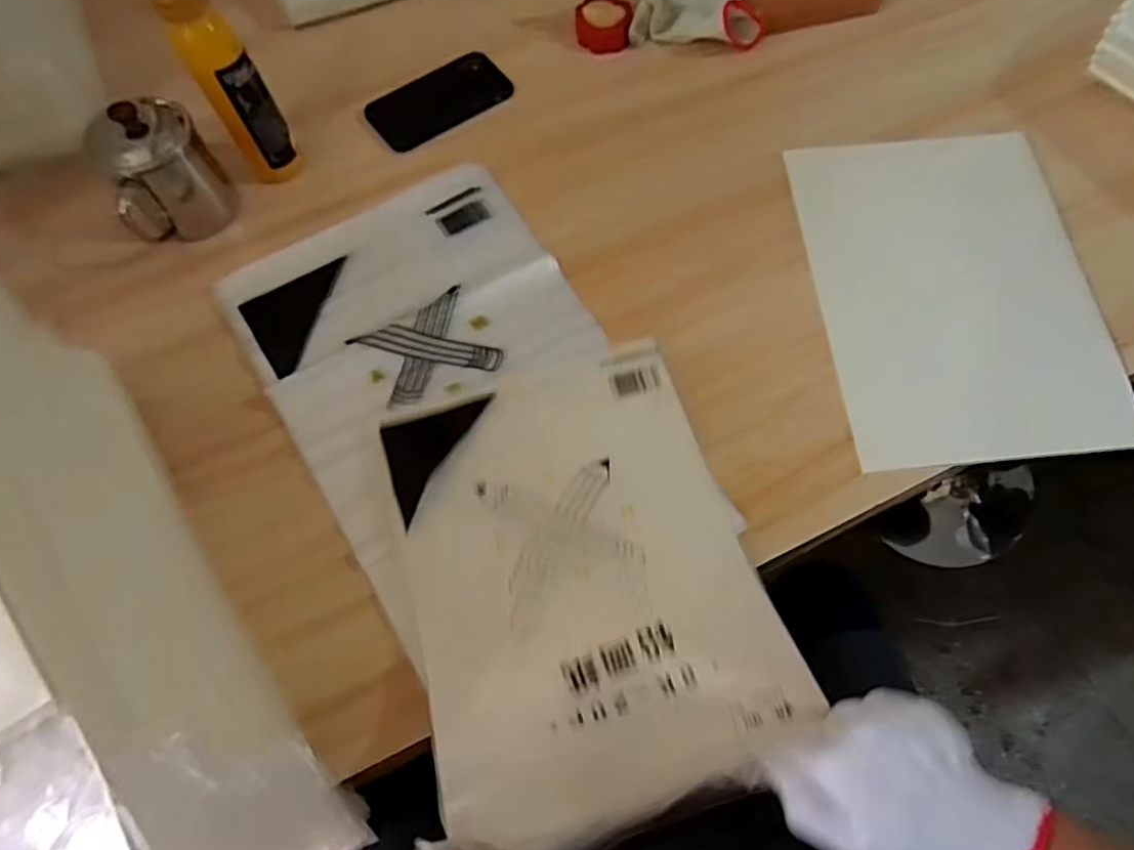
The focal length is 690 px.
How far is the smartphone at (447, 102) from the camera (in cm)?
73.9
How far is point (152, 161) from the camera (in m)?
0.598
